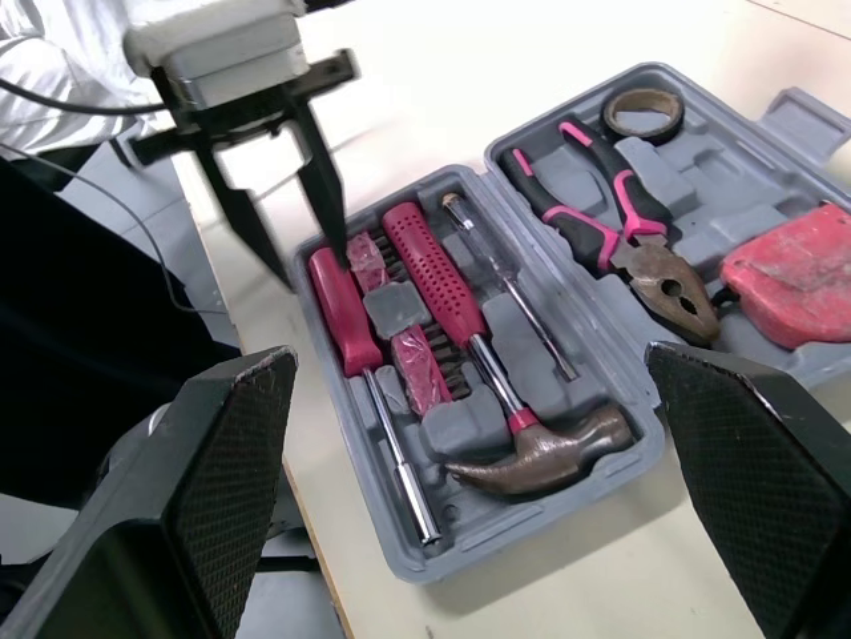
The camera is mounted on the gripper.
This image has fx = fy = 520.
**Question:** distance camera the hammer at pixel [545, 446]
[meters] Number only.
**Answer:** 0.210

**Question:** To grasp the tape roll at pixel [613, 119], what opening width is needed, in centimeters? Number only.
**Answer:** 4.4

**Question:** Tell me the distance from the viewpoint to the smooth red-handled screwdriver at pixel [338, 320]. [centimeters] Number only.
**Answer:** 27.0

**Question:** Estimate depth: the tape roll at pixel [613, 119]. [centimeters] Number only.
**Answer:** 29.8

